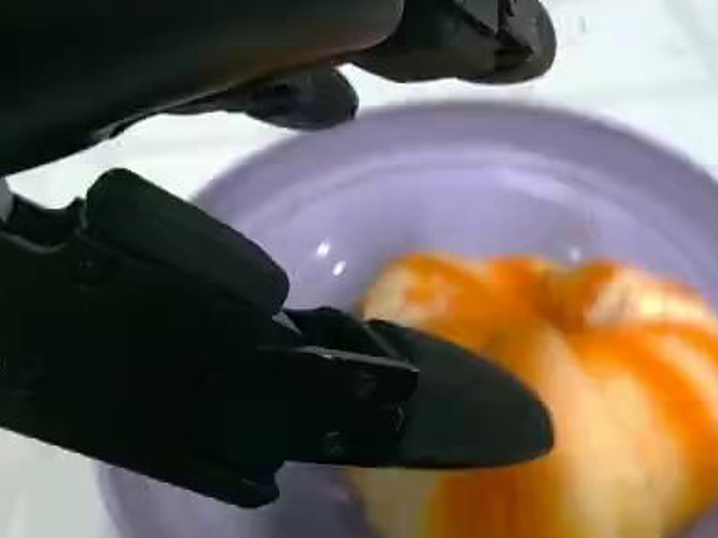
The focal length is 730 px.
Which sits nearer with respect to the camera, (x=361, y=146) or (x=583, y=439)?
(x=583, y=439)

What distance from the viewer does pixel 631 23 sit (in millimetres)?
333

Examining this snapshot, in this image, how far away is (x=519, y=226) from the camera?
0.808 feet

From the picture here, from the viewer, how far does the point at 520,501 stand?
0.483 ft

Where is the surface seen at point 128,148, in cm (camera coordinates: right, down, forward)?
(-9.8, -5.2, 31.6)

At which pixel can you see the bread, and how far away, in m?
[591,427], 0.149 m

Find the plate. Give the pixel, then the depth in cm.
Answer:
(461, 189), 25.8 cm

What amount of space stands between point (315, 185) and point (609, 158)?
10.3 cm

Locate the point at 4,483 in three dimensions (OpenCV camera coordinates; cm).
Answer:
(-10.0, 6.1, 21.6)

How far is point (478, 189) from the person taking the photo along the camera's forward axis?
257 millimetres

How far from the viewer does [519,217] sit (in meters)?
0.248

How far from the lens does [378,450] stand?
11.5 cm

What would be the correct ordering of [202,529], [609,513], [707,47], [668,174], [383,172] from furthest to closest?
1. [707,47]
2. [383,172]
3. [668,174]
4. [202,529]
5. [609,513]

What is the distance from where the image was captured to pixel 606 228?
0.777ft

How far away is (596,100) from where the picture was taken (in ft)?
0.975

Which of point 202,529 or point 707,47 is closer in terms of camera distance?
point 202,529

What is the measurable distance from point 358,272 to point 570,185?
0.079 meters

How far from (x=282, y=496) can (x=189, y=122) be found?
18.5cm

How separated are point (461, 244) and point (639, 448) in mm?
108
